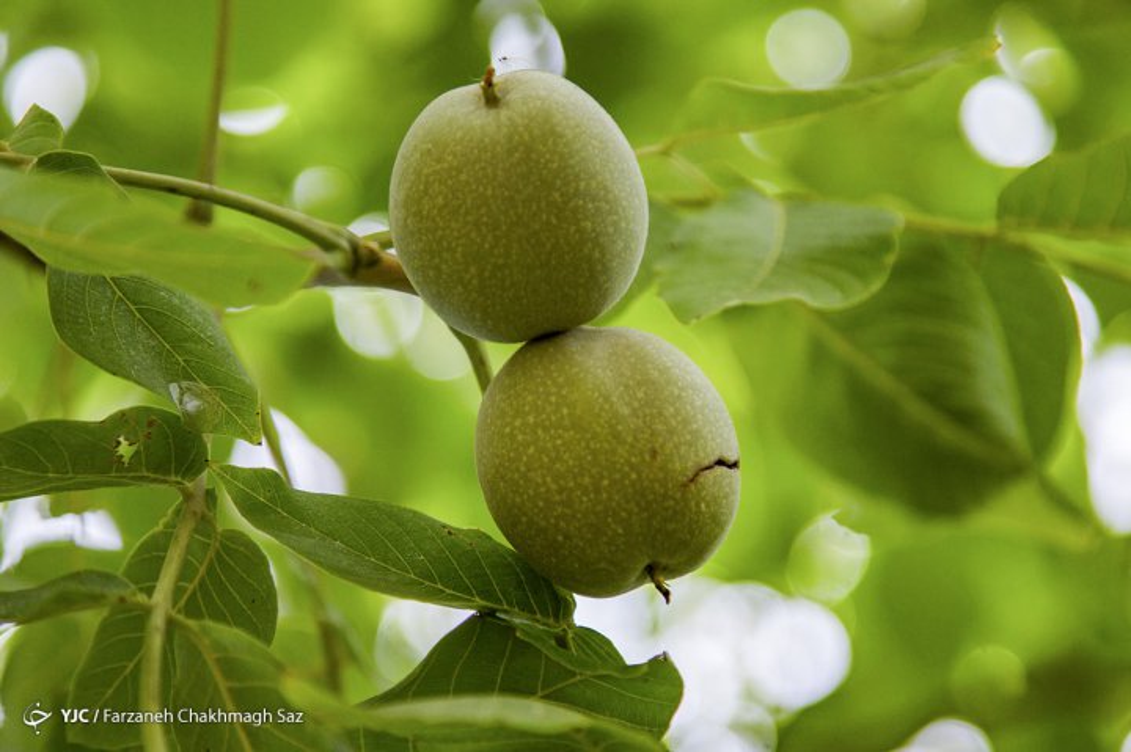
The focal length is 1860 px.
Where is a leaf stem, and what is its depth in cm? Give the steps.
Position in the image: (307, 567)
Edge pixels: (263, 404), (338, 693)
Size in pixels = √((338 − 263)² + (693 − 404)²) = 299 px
Real size ≈ 6.5 cm
Depth = focal length × real size / size in pixels = 1860 × 6.5 / 299 = 40.4 cm
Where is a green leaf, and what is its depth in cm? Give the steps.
Position in the image: (395, 550)
Edge pixels: (212, 468), (570, 609)
Size in pixels = √((570 − 212)² + (609 − 468)²) = 385 px
Real size ≈ 6.3 cm
Depth = focal length × real size / size in pixels = 1860 × 6.3 / 385 = 30.4 cm
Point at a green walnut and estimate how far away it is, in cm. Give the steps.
Position in the image: (519, 208)
Edge pixels: (487, 73), (544, 333)
Size in pixels = √((544 − 487)² + (333 − 73)²) = 266 px
Real size ≈ 4.6 cm
Depth = focal length × real size / size in pixels = 1860 × 4.6 / 266 = 32.2 cm
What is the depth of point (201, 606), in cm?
32.6
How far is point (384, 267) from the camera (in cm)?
34.0
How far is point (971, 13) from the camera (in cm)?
52.2
